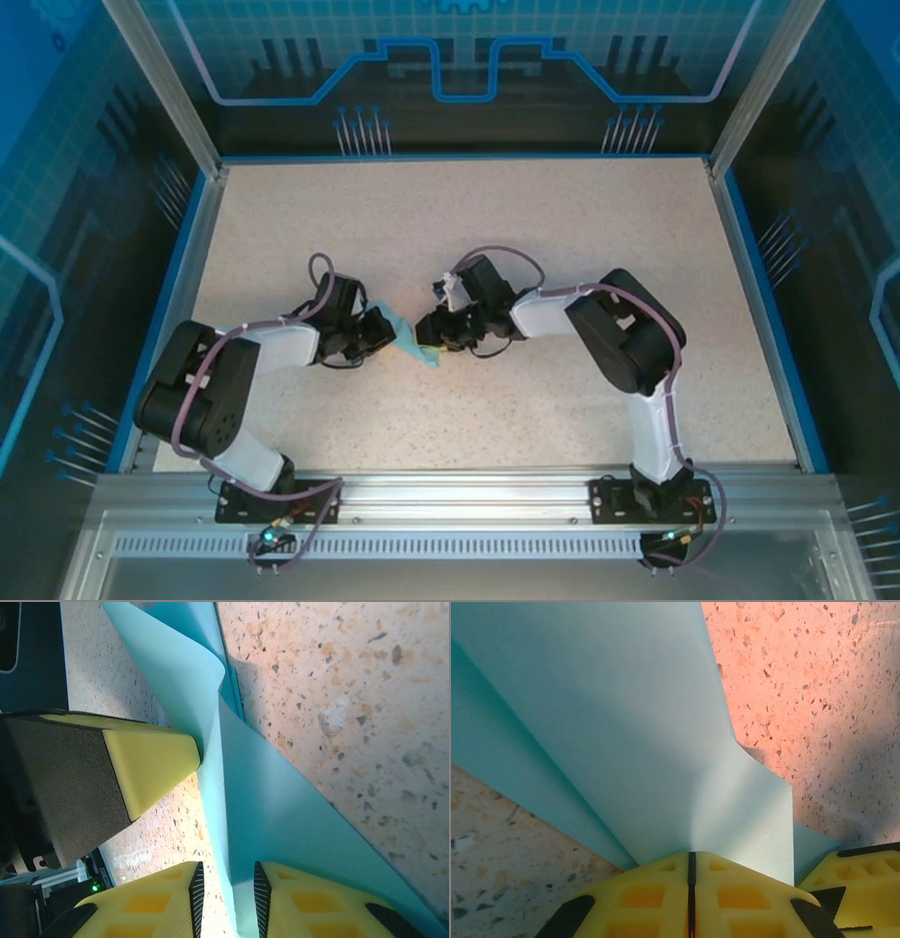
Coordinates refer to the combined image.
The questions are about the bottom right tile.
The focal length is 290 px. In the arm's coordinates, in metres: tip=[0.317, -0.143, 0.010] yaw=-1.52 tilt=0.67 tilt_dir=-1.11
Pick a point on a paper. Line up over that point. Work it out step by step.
Paper: at (636, 716)
Spot straight below the gripper: (688, 862)
Gap right in the image: about -0.017 m
Gap up in the image: about 0.049 m
Image right, in the arm's axes = (cos(yaw), sin(yaw)) = (cos(-1.52), sin(-1.52)) = (0.051, -0.999)
Image up, in the arm's axes = (-sin(yaw), cos(yaw)) = (0.999, 0.051)
Move = gap right * image right + gap up * image up = -0.017 * (0.051, -0.999) + 0.049 * (0.999, 0.051) = (0.048, 0.019) m
Target = tip + move = (0.317, -0.143) + (0.048, 0.019) = (0.365, -0.124) m
Distance to move = sqrt(0.048^2 + 0.019^2) = 0.052 m
Lined up before moving (within 0.02 m)? 0.052 >= 0.02, so no
